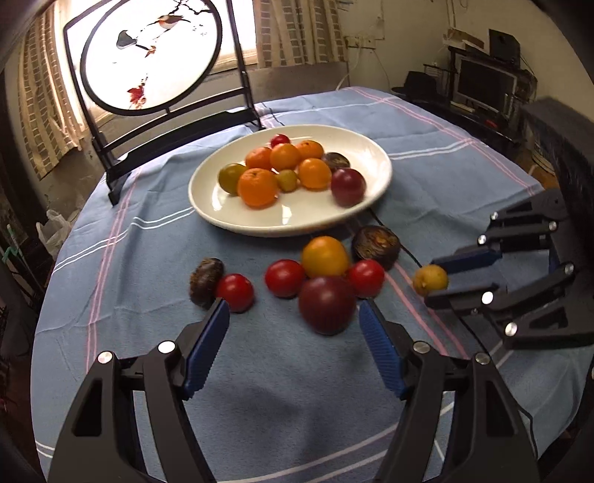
Question: Which is more close to camera, the spot at pixel (110, 216) or the spot at pixel (319, 233)?
Answer: The spot at pixel (319, 233).

Question: Determine whether the spot at pixel (217, 114) is located at a distance greater than 0.2 m from the camera. Return a boolean.
Answer: True

Question: The spot at pixel (221, 361) to the spot at pixel (110, 216), how far (m)?
Answer: 0.354 m.

Question: which is deeper the spot at pixel (325, 310) or the spot at pixel (205, 264)
Answer: The spot at pixel (205, 264).

